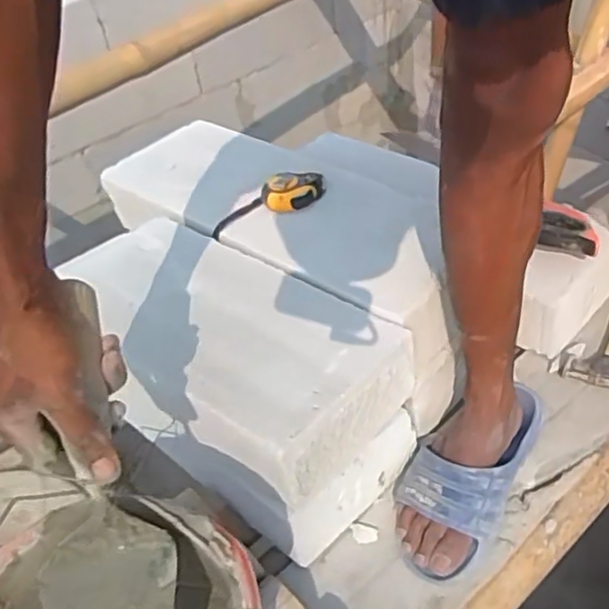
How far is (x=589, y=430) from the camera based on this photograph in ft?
2.488

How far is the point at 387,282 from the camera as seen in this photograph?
0.740 meters

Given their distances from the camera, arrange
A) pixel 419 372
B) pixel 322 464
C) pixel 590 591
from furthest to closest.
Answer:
pixel 590 591, pixel 419 372, pixel 322 464

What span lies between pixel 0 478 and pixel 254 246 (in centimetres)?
44.1

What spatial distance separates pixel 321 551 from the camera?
705 mm

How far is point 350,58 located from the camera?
2566 mm

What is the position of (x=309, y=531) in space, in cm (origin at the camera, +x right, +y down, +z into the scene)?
(0.7, 23.6, 67.0)

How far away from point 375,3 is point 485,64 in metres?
2.299

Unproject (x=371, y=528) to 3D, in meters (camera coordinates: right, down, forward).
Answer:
(0.078, 0.256, 0.726)

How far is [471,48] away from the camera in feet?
1.432

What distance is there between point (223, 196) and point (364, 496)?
0.450 m

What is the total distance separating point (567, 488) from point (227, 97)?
191.9 centimetres

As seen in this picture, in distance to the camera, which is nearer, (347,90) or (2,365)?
(2,365)

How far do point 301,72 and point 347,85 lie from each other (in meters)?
0.237

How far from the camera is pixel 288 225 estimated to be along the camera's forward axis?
0.876 metres

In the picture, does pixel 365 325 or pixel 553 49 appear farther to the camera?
pixel 365 325

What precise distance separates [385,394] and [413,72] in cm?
225.8

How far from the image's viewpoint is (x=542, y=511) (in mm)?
696

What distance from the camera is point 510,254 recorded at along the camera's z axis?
56.7cm

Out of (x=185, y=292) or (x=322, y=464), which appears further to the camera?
(x=185, y=292)

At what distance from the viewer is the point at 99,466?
0.450 metres

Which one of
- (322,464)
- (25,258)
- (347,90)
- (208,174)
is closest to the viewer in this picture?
(25,258)

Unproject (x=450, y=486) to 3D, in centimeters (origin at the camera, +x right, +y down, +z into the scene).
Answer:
(16.0, 19.8, 68.5)
